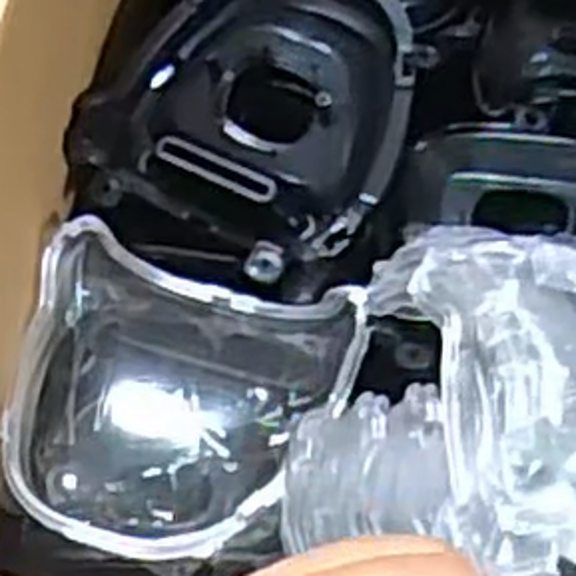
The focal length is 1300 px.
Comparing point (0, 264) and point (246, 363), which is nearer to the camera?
point (0, 264)

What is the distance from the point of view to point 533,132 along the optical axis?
0.59 metres

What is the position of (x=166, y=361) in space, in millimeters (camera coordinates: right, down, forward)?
(-52, 32, 553)

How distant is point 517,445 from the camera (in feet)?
1.30

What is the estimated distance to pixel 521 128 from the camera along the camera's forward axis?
0.59 m

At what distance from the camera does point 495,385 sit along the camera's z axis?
40.2 cm

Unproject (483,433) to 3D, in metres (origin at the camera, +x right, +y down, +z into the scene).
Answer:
(0.059, 0.044, 0.396)

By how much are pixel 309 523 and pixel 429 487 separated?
5.6cm

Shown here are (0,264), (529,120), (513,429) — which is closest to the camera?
(513,429)

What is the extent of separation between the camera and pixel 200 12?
0.57 metres

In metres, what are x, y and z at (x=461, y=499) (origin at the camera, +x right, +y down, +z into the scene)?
(0.052, 0.064, 0.391)

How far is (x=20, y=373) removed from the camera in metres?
0.51

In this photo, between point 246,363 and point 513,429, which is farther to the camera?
point 246,363

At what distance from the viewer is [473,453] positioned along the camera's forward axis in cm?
39.4

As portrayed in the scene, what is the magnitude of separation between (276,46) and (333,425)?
0.20 m

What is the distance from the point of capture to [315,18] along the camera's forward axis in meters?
0.57

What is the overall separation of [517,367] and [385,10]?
210mm

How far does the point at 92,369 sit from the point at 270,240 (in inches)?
3.64

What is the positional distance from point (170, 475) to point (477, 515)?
16.6 cm

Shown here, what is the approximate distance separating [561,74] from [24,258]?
0.25 m

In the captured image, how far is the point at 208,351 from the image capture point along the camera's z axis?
54.7 cm

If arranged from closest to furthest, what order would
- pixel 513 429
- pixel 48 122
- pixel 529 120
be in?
pixel 513 429
pixel 48 122
pixel 529 120

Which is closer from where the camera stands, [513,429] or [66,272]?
[513,429]
